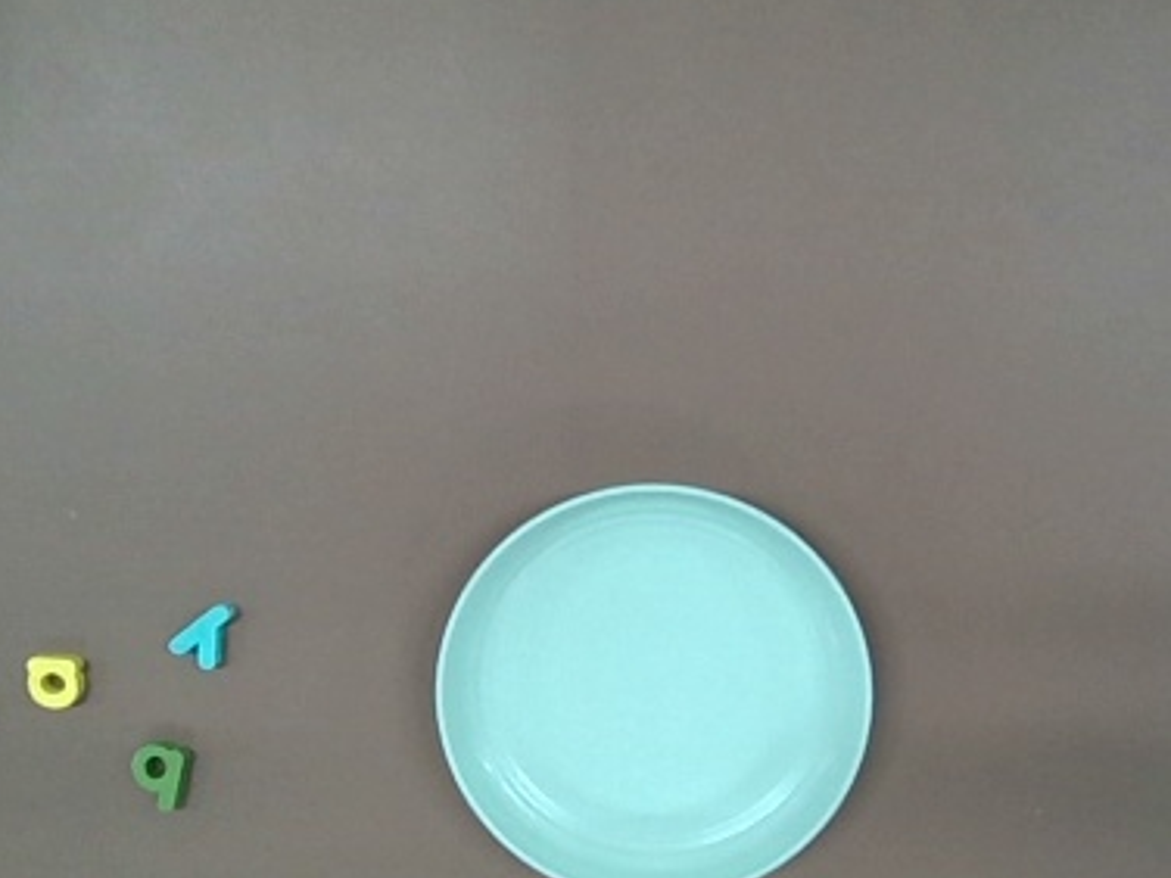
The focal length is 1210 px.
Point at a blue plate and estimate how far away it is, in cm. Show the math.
Position in the image: (655, 670)
Edge pixels: (437, 694), (870, 694)
Apparent size = 870 − 437 = 433 px
Real size ≈ 19.7 cm
Distance from the camera = focal length × real size ÷ apparent size = 1210 × 19.7 ÷ 433 = 55.1 cm
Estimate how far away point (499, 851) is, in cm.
58.8
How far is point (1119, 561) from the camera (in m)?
0.555
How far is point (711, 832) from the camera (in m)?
0.575
